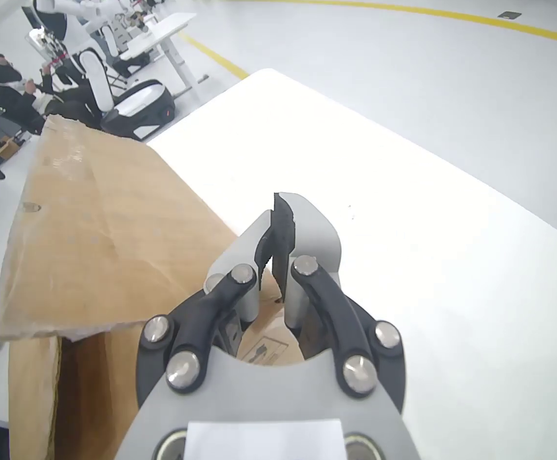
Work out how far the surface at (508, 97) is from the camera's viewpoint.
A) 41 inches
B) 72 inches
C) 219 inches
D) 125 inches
A)
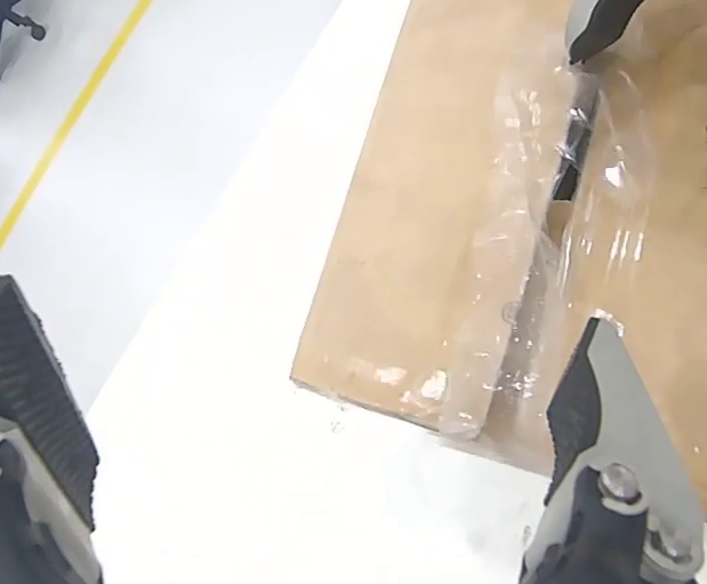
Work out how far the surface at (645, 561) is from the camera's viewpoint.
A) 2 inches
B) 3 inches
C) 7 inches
B)
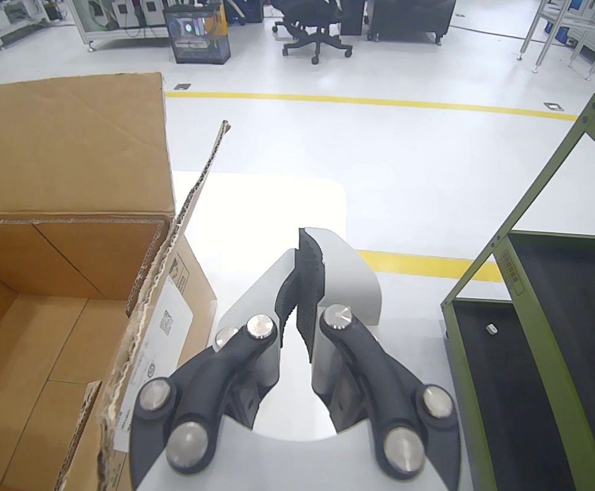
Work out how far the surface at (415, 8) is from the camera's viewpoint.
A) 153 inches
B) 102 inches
B)
